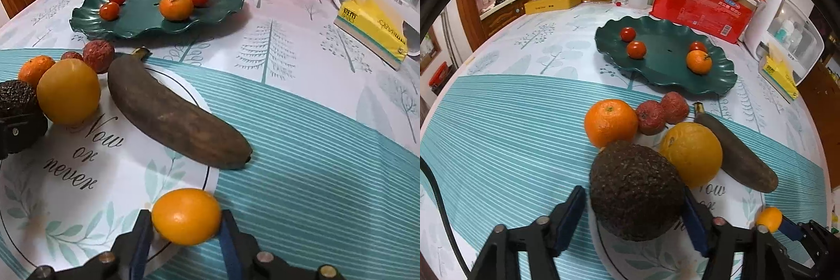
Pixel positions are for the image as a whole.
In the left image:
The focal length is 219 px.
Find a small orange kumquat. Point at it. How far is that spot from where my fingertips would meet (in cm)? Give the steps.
Where the fingertips would meet: pixel (186, 219), depth ≈ 12.9 cm
Small orange kumquat: pixel (186, 216), depth ≈ 10.3 cm
Forward = object depth - fingertip depth = 10.3 - 12.9 = -2.6 cm
Right of the fingertips ≈ 0.0 cm
Down from the fingertips ≈ -0.9 cm
Total distance = sqrt(forward^2 + right^2 + down^2) = sqrt((-2.6)^2 + 0.0^2 + (-0.9)^2) = 2.8 cm
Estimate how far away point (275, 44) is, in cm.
21.0
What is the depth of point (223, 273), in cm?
11.3
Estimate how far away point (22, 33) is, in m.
0.288
